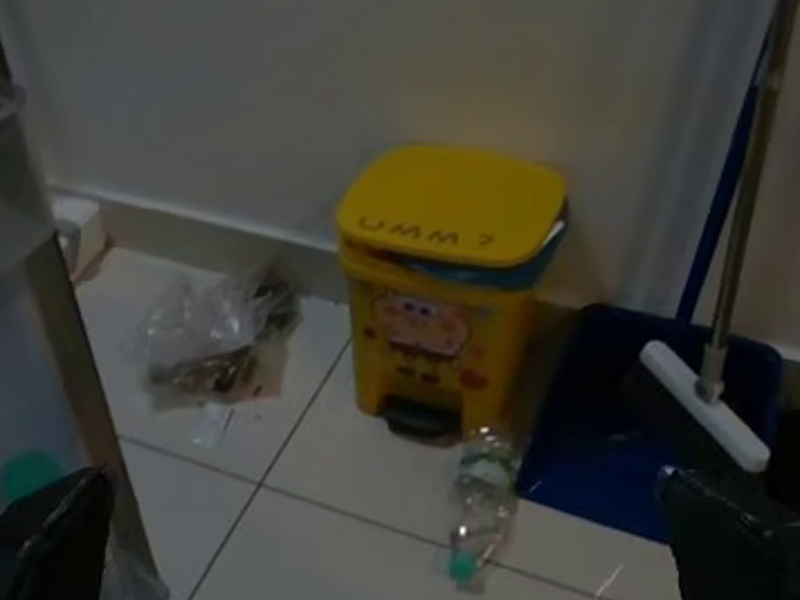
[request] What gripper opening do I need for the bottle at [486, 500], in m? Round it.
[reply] Best guess: 0.06m.
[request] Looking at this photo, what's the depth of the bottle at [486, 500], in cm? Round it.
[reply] About 104cm.
